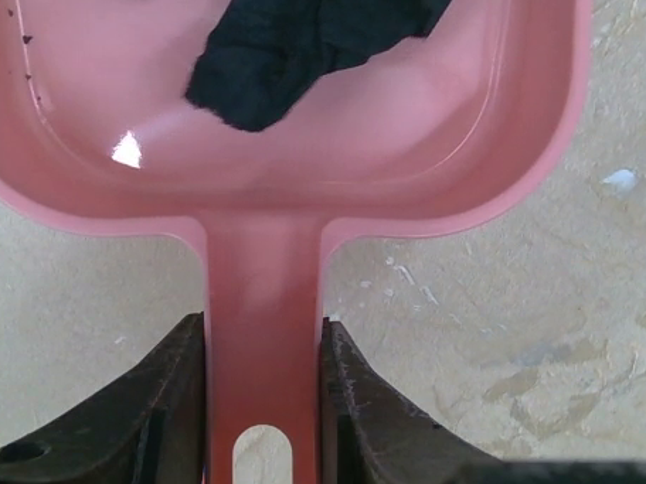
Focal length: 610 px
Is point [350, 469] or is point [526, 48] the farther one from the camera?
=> point [526, 48]
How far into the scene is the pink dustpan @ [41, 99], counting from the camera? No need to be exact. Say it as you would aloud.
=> fifteen centimetres
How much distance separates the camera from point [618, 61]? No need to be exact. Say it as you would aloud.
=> seventeen centimetres
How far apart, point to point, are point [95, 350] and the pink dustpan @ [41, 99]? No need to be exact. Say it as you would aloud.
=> eight centimetres
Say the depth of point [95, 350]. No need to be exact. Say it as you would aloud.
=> eighteen centimetres
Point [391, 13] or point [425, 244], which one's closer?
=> point [391, 13]
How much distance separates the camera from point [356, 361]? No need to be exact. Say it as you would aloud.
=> eleven centimetres
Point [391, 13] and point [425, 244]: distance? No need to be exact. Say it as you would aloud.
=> seven centimetres
